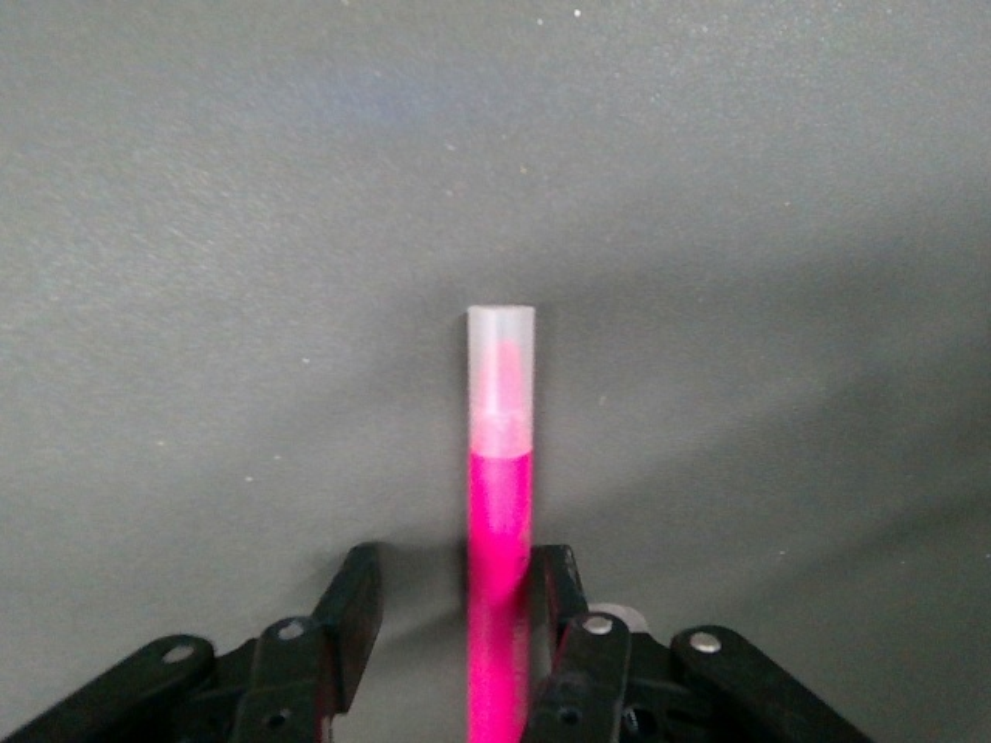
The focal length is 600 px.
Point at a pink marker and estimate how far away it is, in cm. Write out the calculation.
Location: (502, 511)
Edges: (468, 524), (531, 524)
Span in the image = 531 - 468 = 63 px
Actual span ~ 1.6 cm
Depth = focal length * actual span / span in the image = 600 * 1.6 / 63 = 15.2 cm
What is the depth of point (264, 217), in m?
0.14
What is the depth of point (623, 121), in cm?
14.1
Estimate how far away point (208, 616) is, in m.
0.16
